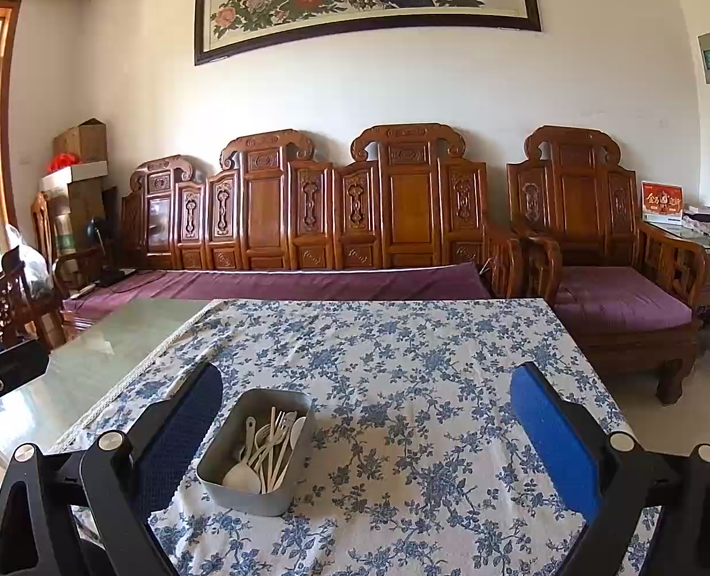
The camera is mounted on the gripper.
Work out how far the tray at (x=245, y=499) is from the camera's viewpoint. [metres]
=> 0.37 meters
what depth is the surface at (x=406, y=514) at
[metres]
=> 0.38 meters
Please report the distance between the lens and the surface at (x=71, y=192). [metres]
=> 1.55 meters
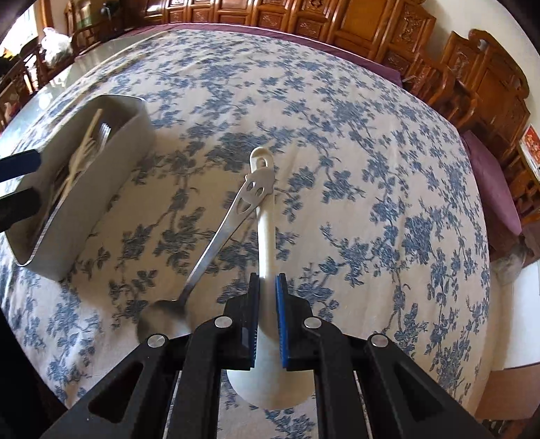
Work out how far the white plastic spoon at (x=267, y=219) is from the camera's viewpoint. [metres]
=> 0.15 meters
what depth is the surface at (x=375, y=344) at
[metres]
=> 0.06 meters
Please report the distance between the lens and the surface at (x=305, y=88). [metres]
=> 0.31 meters
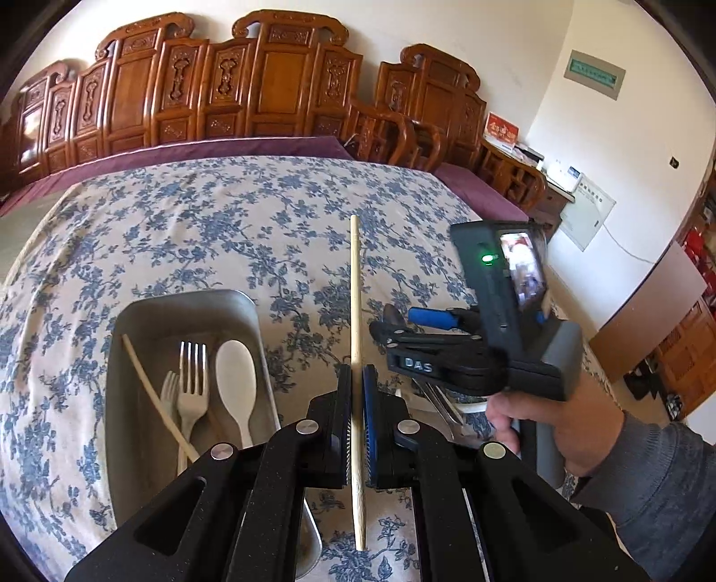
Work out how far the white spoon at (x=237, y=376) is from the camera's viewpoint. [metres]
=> 0.20 meters
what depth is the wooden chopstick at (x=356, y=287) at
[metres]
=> 0.15 meters
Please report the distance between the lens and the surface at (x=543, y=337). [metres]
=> 0.13 meters
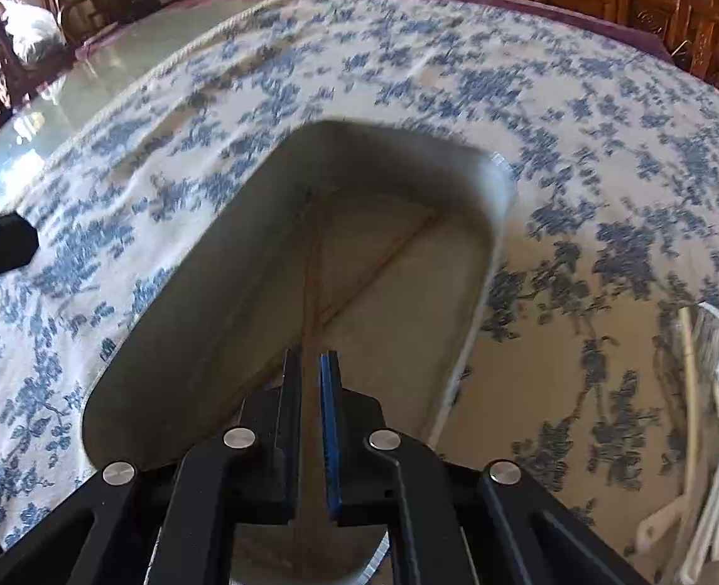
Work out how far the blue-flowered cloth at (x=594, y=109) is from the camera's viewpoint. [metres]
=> 0.29 meters
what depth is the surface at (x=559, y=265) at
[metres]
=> 0.21 meters
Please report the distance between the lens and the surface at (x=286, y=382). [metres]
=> 0.10 meters
